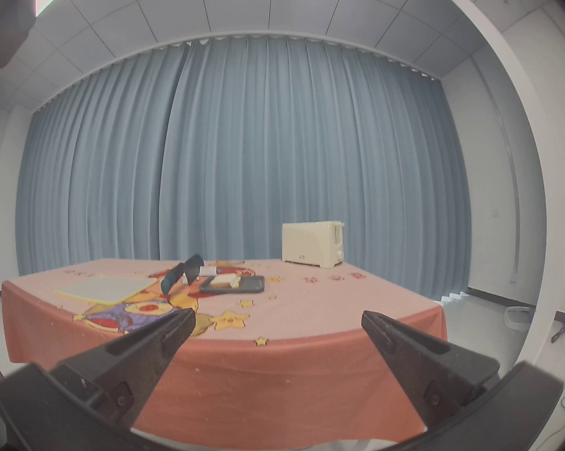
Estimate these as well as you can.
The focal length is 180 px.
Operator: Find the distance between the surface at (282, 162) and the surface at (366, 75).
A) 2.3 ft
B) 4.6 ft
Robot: B
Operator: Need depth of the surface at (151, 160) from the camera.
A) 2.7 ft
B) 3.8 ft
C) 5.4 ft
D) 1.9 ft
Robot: B
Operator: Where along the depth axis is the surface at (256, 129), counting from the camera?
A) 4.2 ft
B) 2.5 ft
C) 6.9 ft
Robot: A
